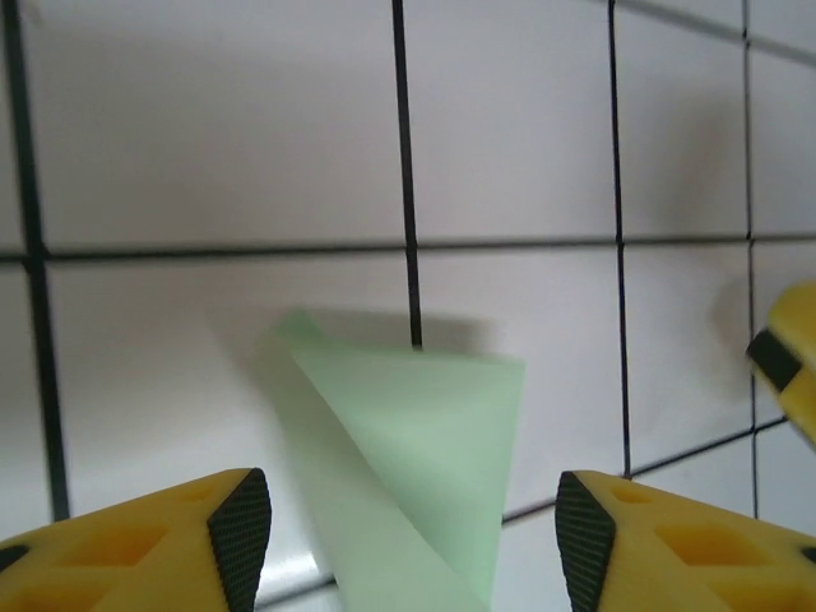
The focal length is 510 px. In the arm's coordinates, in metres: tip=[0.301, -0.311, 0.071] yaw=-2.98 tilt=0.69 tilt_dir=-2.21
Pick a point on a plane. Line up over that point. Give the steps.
Plane: at (427, 460)
Going straight down, the gripper lands at: (304, 425)
Gap right in the image ≈ 0.041 m
Gap up in the image ≈ -0.016 m
Image right, in the arm's axes = (cos(yaw), sin(yaw)) = (cos(-2.98), sin(-2.98)) = (-0.987, -0.161)
Image up, in the arm's axes = (-sin(yaw), cos(yaw)) = (0.161, -0.987)
Move = gap right · image right + gap up · image up = 0.041 · (-0.987, -0.161) + (-0.016) · (0.161, -0.987) = (-0.043, 0.009) m
New position = tip + move = (0.301, -0.311) + (-0.043, 0.009) = (0.258, -0.302) m
Distance to move = √((-0.043)² + 0.009²) = 0.044 m
Lined up already (within 0.02 m)? 0.044 ≥ 0.02, so no
